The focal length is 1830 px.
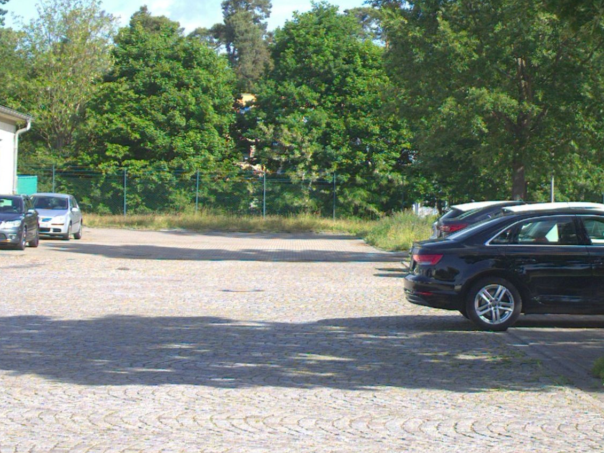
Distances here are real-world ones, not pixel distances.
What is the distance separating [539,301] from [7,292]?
10623mm

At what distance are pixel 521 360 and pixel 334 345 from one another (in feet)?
8.45

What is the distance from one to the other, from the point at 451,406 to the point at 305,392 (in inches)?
56.9

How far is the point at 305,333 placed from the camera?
2155 cm

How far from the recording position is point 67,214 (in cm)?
5773

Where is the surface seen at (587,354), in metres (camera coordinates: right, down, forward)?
(2.87, 1.28, 18.35)

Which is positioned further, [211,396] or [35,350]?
[35,350]

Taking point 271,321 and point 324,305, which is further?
point 324,305

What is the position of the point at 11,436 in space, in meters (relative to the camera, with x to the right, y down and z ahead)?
(-1.82, 1.30, 11.47)

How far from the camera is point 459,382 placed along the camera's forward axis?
614 inches

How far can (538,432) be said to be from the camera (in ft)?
39.7

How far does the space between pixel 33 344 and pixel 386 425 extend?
8049 millimetres

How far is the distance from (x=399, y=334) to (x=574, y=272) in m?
2.27

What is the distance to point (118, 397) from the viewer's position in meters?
13.9

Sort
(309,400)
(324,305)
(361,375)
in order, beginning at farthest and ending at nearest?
(324,305), (361,375), (309,400)

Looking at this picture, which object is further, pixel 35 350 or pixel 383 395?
pixel 35 350

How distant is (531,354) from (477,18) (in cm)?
2458

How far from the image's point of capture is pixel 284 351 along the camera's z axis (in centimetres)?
1872

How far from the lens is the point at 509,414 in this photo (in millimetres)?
13193

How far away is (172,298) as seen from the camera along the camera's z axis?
1103 inches

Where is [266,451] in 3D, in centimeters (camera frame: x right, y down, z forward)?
(-21, 134, 1103)

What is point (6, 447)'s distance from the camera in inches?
431

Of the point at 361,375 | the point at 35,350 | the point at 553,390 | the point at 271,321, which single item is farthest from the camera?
the point at 271,321
